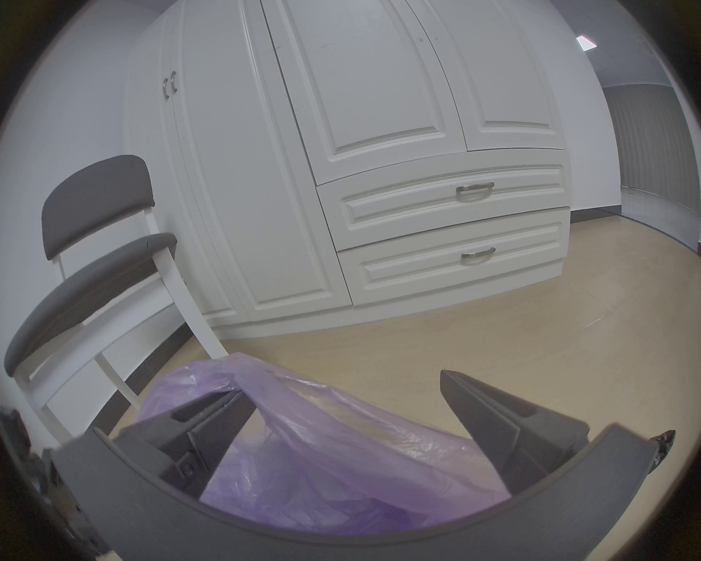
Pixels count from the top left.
(1) is point [297, 322] closer than 10 inches to the camera
True or false?
Solution: false
(2) what is distance between point [375, 393] and point [402, 392]
Solution: 2.4 inches
(3) If you measured straight from point [297, 322] to point [425, 279] with a ruler, what would you get?
Solution: 17.9 inches
